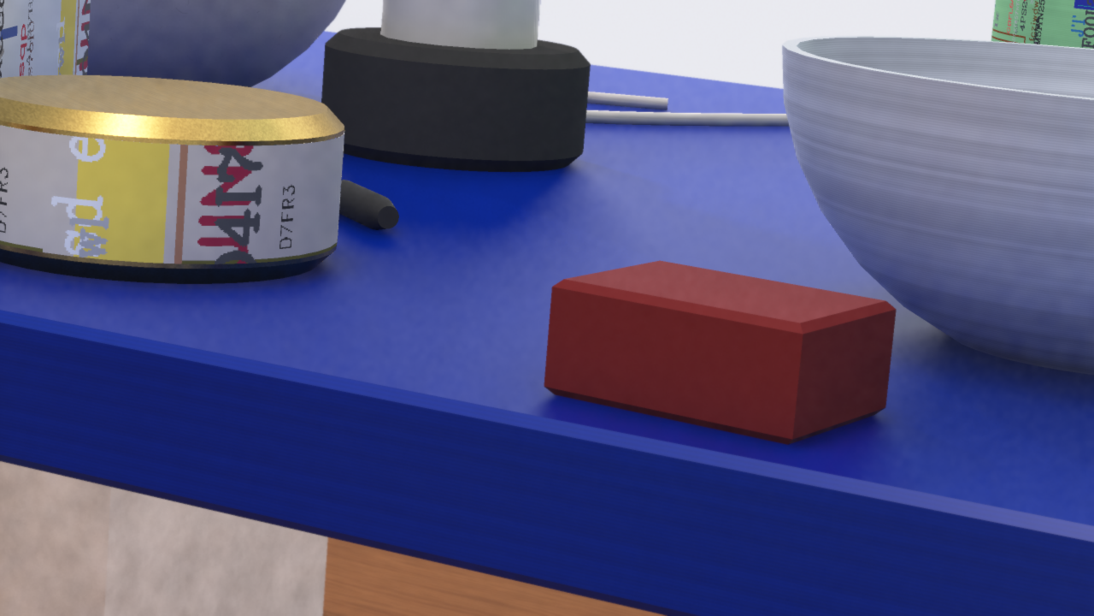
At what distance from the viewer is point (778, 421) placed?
438 millimetres

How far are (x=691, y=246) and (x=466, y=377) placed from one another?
0.18 m

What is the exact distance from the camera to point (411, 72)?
0.75m

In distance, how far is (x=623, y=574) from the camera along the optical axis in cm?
43.9

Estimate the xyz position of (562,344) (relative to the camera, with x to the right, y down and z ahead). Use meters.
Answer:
(0.003, 0.006, 0.459)

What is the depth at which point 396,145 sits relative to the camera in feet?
2.47

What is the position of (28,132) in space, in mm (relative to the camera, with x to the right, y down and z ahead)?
(-108, -36, 534)

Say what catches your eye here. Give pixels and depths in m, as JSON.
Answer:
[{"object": "block", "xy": [720, 350], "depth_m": 0.442}, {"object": "can", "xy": [166, 180], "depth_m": 0.532}]

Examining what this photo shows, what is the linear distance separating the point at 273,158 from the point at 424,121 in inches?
8.25

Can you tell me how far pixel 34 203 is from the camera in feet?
1.76

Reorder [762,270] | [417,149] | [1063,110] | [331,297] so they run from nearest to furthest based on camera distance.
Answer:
[1063,110] < [331,297] < [762,270] < [417,149]

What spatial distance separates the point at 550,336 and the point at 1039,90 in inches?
7.88

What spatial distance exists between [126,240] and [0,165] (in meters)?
0.03

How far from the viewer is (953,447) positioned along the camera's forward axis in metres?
0.45

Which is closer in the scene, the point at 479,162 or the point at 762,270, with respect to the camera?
the point at 762,270

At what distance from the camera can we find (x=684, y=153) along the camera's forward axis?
84.2 cm

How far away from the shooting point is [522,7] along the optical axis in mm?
769

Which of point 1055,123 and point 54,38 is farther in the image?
point 54,38
